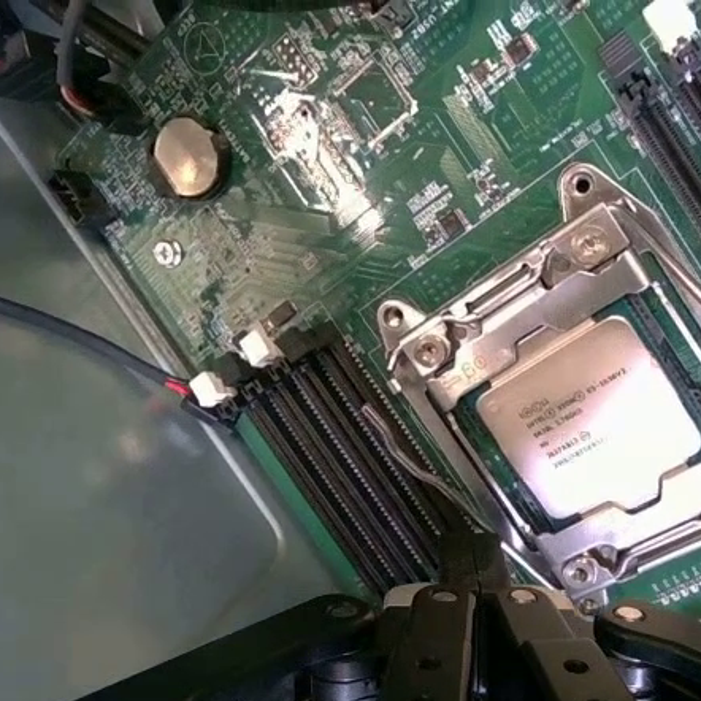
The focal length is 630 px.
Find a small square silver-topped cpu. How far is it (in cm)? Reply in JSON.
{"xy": [589, 421], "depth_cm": 15.0}
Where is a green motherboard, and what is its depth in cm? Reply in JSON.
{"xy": [402, 138], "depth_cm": 15.3}
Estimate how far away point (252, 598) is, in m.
0.165
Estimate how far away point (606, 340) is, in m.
0.144
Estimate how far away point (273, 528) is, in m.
0.184
